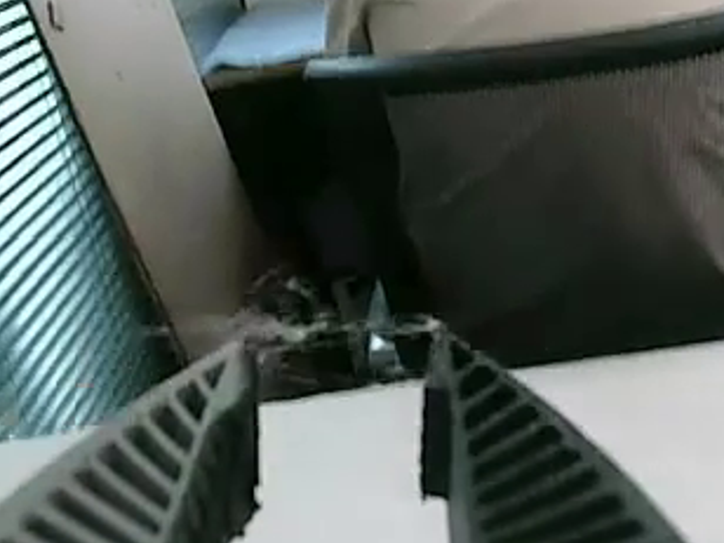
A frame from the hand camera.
Estimate how far pixel x=142, y=443 lies from pixel x=572, y=19 in the physical scene. Write numbers in words.
Answer:
Eight hundred sixty-five millimetres
What's the as-the-crow-flies distance from pixel x=652, y=339 to pixel x=445, y=85? Write numbers in words.
Answer:
Three hundred eight millimetres
depth of pixel x=652, y=339
Write numbers in words.
Answer:
Nine hundred thirty-nine millimetres
Depth reading at pixel x=142, y=443? Write numbers in words.
Answer:
One hundred nine millimetres
Which one is closer up, pixel x=539, y=22 or pixel x=445, y=85?
Answer:
Pixel x=445, y=85
